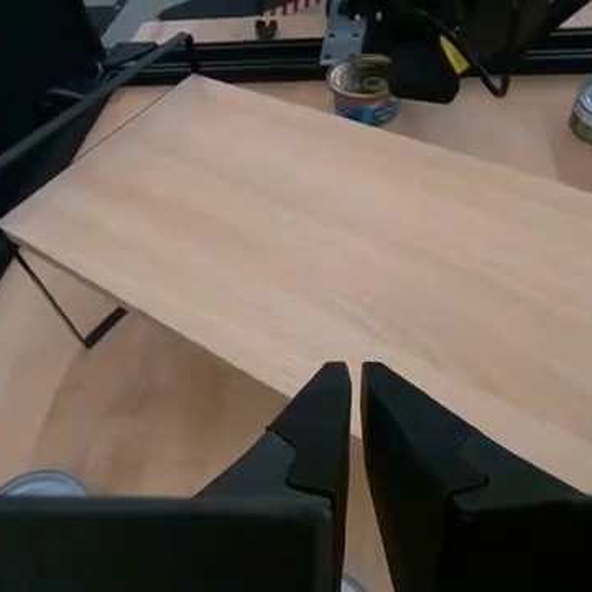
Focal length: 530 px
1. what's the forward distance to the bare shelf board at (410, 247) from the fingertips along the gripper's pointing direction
0.190 metres
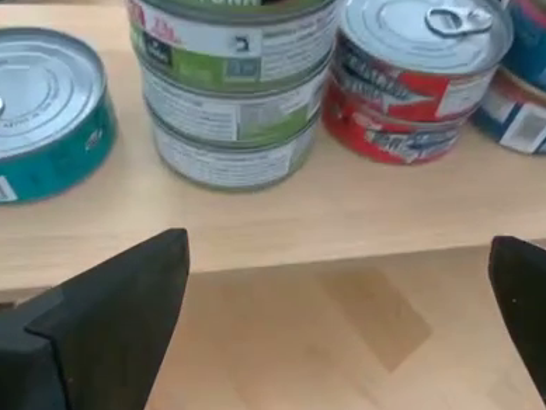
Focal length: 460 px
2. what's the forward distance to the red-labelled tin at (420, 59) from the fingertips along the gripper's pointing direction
0.100 metres
